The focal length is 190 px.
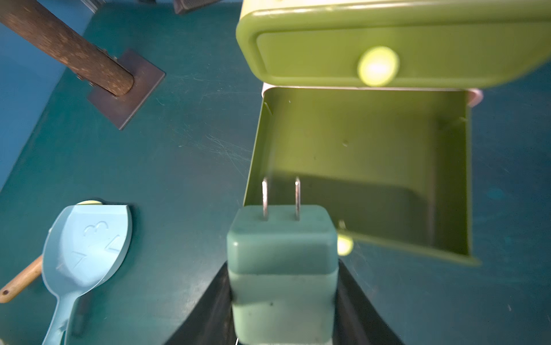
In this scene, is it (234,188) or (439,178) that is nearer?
(439,178)

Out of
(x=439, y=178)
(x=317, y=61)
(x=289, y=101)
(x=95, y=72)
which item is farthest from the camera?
(x=95, y=72)

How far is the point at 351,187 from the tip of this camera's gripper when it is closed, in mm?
148

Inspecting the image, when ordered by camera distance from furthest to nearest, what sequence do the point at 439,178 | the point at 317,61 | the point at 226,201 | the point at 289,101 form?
the point at 226,201, the point at 289,101, the point at 439,178, the point at 317,61

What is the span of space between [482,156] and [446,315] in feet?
0.675

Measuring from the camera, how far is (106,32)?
501mm

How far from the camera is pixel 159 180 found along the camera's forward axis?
1.178 ft

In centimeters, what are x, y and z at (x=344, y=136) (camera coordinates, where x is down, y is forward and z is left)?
(-3.3, 22.5, -8.2)

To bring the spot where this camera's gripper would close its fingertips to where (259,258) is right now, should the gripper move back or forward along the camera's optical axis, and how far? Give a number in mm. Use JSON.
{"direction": "back", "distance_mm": 19}

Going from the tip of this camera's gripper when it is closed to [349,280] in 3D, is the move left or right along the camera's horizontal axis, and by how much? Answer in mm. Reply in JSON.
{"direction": "right", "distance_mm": 28}

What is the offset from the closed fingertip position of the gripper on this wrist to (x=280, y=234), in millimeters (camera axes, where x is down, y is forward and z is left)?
(-26, -19, 3)

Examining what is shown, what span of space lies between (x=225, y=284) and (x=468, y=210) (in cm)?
19.6

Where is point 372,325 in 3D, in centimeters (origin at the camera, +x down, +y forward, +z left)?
(4.9, 6.4, -3.3)

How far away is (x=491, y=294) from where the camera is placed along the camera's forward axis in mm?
235

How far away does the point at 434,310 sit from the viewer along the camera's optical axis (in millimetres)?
241

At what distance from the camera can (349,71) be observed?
151mm

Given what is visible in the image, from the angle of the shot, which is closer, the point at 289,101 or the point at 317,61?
the point at 317,61

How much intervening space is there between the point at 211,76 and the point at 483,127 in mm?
469

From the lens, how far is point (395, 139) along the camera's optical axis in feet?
0.709

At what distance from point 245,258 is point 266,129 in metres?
0.175

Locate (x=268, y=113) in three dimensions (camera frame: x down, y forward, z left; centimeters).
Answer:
(-6.0, 23.2, 0.7)

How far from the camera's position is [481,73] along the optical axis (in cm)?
13.7

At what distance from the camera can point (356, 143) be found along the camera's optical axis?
0.222 meters

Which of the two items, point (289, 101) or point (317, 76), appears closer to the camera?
point (317, 76)

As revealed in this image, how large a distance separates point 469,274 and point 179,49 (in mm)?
625

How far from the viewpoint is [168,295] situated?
0.987 ft

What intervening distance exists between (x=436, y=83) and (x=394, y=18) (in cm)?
7.1
